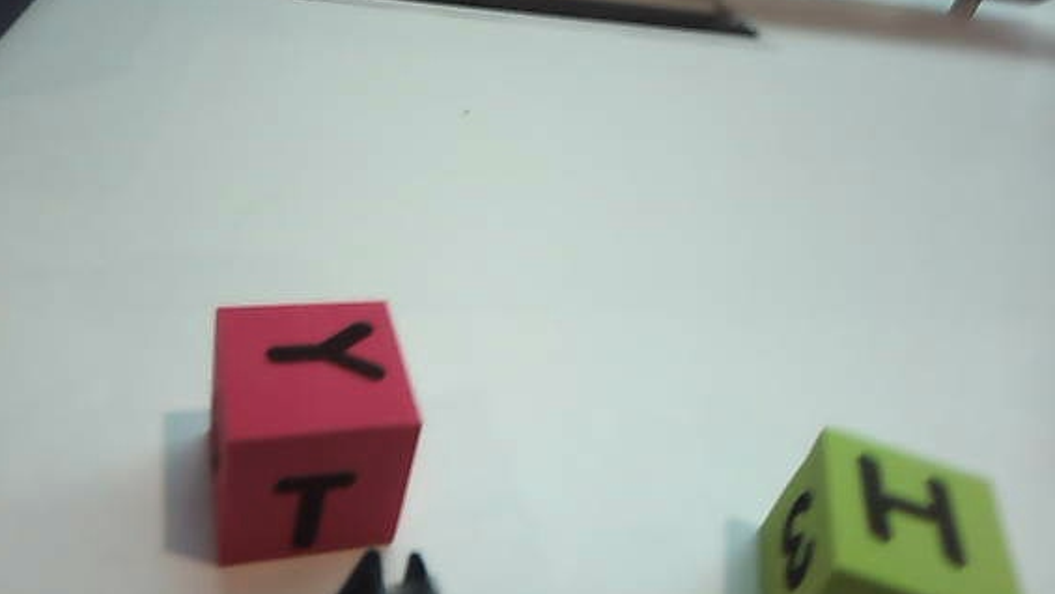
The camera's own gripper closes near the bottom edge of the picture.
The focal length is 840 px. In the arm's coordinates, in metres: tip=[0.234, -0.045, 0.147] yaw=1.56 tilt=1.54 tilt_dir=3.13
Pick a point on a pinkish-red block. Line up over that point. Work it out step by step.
Pinkish-red block: at (312, 428)
Spot straight below the gripper: below the image
Error right in the image ~ -0.022 m
Error up in the image ~ 0.097 m
Image right, in the arm's axes = (cos(yaw), sin(yaw)) = (cos(1.56), sin(1.56)) = (0.011, 1.000)
Image up, in the arm's axes = (-sin(yaw), cos(yaw)) = (-1.000, 0.011)
Move = error right * image right + error up * image up = -0.022 * (0.011, 1.000) + 0.097 * (-1.000, 0.011) = (-0.097, -0.021) m
Goal = tip + move = (0.234, -0.045) + (-0.097, -0.021) = (0.137, -0.066) m
Distance to move = sqrt((-0.097)**2 + (-0.021)**2) = 0.099 m
Lined up to begin with (within 0.02 m)? 0.099 >= 0.02, so no
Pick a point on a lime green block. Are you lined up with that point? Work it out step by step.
Lime green block: at (891, 555)
Spot straight below the gripper: below the image
Error right in the image ~ 0.130 m
Error up in the image ~ 0.087 m
Image right, in the arm's axes = (cos(yaw), sin(yaw)) = (cos(1.56), sin(1.56)) = (0.011, 1.000)
Image up, in the arm's axes = (-sin(yaw), cos(yaw)) = (-1.000, 0.011)
Move = error right * image right + error up * image up = 0.130 * (0.011, 1.000) + 0.087 * (-1.000, 0.011) = (-0.086, 0.131) m
Goal = tip + move = (0.234, -0.045) + (-0.086, 0.131) = (0.148, 0.086) m
Distance to move = sqrt((-0.086)**2 + 0.131**2) = 0.157 m
Lined up (within 0.02 m)? 0.157 >= 0.02, so no
